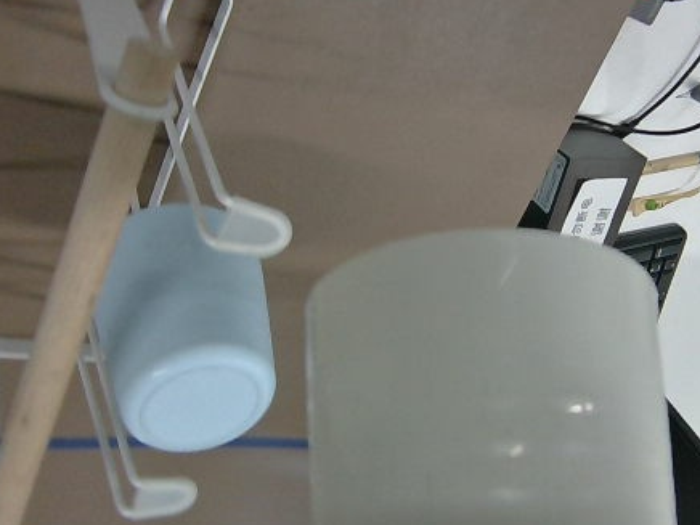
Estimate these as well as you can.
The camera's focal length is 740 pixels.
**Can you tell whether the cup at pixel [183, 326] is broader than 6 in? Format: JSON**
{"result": false}

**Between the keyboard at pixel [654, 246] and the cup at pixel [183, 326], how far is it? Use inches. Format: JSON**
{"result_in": 22.8}

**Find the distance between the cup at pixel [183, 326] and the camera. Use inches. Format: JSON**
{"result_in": 10.6}

